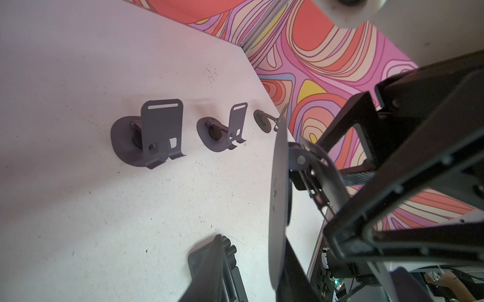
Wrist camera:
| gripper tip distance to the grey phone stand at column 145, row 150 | 7.1 inches |
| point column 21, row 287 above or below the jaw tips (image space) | below |
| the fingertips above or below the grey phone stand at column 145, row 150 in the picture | below |
